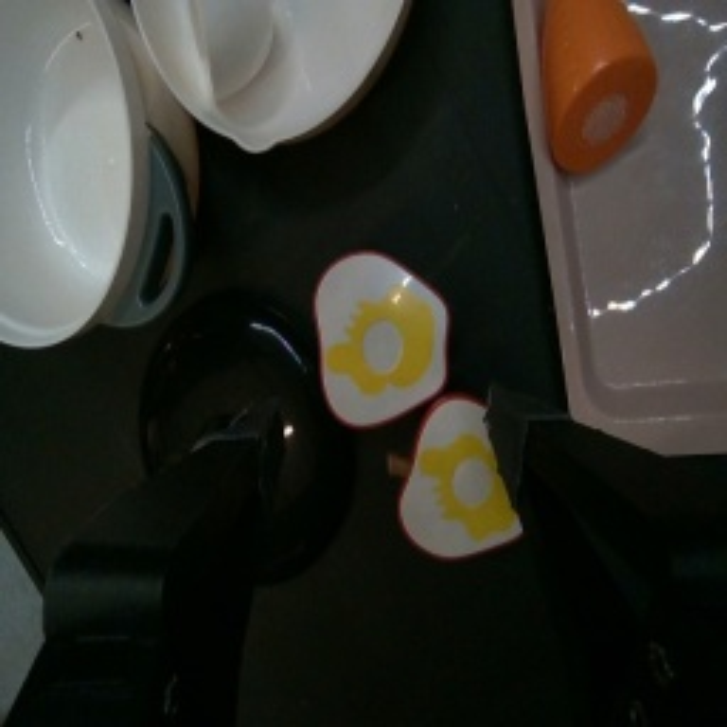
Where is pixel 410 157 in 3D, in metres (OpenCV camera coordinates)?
(0.018, -0.064, 0.186)

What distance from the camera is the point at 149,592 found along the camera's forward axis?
69 mm

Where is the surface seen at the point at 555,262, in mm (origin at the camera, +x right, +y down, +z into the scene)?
(71, -28, 168)

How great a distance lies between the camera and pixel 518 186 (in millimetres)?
178

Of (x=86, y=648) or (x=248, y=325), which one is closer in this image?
(x=86, y=648)

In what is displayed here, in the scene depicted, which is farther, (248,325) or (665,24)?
(248,325)

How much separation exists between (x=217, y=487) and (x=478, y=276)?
0.13 metres

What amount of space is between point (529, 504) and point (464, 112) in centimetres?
11.9

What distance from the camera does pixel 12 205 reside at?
20.5cm

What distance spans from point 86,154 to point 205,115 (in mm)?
85

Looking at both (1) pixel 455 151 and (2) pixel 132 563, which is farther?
(1) pixel 455 151

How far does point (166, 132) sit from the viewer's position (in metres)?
0.17

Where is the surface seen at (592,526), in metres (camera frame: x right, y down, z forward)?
(0.047, 0.026, 0.092)

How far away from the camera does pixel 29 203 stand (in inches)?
8.41

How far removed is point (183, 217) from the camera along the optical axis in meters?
0.16

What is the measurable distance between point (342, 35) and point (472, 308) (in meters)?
0.10

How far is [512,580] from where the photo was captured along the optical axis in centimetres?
20.2

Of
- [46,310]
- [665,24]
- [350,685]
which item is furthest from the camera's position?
[350,685]

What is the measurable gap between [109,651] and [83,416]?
213mm

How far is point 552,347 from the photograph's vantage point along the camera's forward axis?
18.3 cm

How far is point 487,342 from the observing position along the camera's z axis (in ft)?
0.62

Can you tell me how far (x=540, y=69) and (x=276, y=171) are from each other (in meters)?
0.11

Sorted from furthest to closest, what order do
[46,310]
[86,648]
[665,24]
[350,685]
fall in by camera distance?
[350,685], [46,310], [665,24], [86,648]
